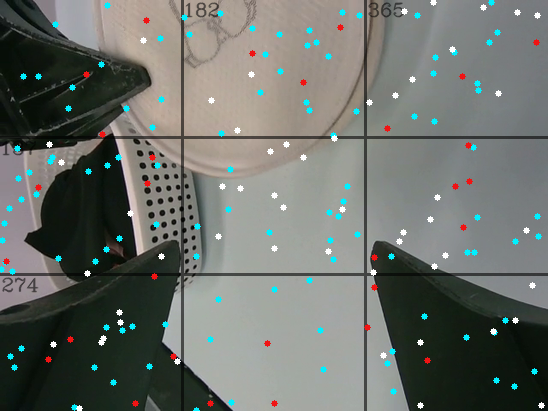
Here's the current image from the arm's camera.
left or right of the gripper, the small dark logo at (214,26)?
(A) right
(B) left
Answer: B
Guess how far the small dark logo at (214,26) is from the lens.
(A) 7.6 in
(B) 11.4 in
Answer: A
